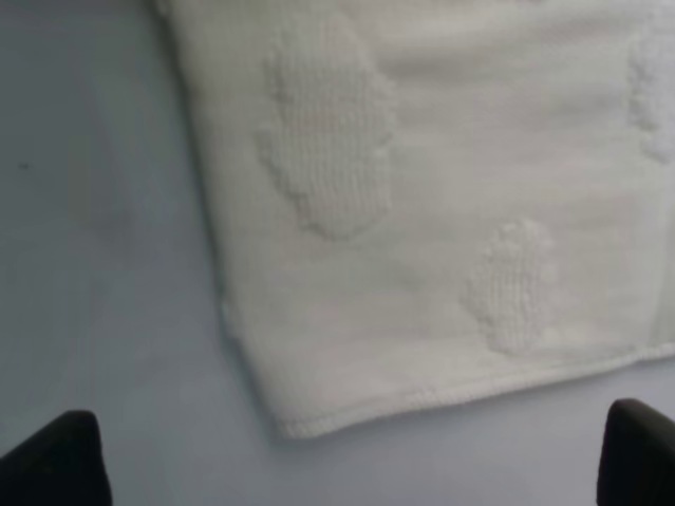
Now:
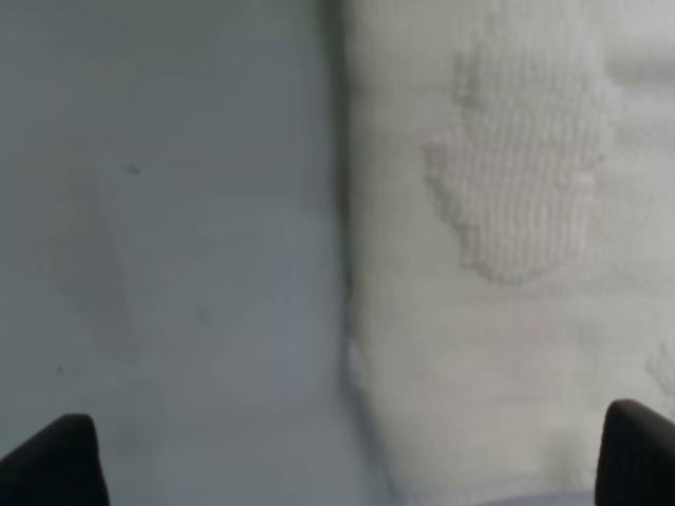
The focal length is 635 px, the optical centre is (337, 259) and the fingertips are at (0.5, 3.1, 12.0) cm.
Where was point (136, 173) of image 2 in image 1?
[29, 170]
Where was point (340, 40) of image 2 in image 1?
[176, 57]
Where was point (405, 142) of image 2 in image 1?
[237, 131]
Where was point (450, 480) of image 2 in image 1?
[317, 407]
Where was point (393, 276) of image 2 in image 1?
[247, 240]
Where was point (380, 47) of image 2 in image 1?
[206, 59]
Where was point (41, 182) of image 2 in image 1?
out of view
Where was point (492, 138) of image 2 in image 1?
[303, 125]
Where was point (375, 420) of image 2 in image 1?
[250, 364]
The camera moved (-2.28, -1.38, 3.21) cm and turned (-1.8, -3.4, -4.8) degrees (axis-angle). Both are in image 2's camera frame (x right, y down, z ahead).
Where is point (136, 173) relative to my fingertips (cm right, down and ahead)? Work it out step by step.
Match in image 1: (29, 170)
Lens distortion: small
With the camera's turn undone = (29, 170) rotated by (1.8, 3.4, 4.8) degrees = (82, 129)
Parallax in x = 82 - 136 = -54 px
Pixels from centre = 82 - 337 = -255 px
Depth = (focal length * move right - pixels from centre * move ahead) / parallax = (635 * (-2.28) - (-255) * 3.21) / (-54) = (-1447.8 - (-818.55)) / (-54) = -629.25 / (-54) = 11.7 cm
Right of the camera = (x - centre x) * depth / focal length = (136 - 337) * 11.7 / 635 = -3.7 cm
Down from the camera = (y - centre y) * depth / focal length = (173 - 259) * 11.7 / 635 = -1.6 cm
From the fingertips = (right, down, depth) - fingertips = (-3.7, -1.6, 11.7) - (0.5, 3.1, 12.0) = (-4.2, -4.7, -0.3) cm
Is that point where the fingertips would close? no
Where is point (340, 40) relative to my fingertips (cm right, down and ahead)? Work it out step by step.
Match in image 1: (176, 57)
Lens distortion: small
With the camera's turn undone = (176, 57) rotated by (1.8, 3.4, 4.8) degrees = (232, 26)
Parallax in x = 232 - 340 = -108 px
Pixels from centre = 232 - 337 = -105 px
Depth = (focal length * move right - pixels from centre * move ahead) / parallax = (635 * (-2.28) - (-105) * 3.21) / (-108) = (-1447.8 - (-337.05)) / (-108) = -1110.75 / (-108) = 10.3 cm
Right of the camera = (x - centre x) * depth / focal length = (340 - 337) * 10.3 / 635 = 0.0 cm
Down from the camera = (y - centre y) * depth / focal length = (40 - 259) * 10.3 / 635 = -3.6 cm
From the fingertips = (right, down, depth) - fingertips = (0.0, -3.6, 10.3) - (0.5, 3.1, 12.0) = (-0.5, -6.7, -1.7) cm
Is that point where the fingertips would close? no
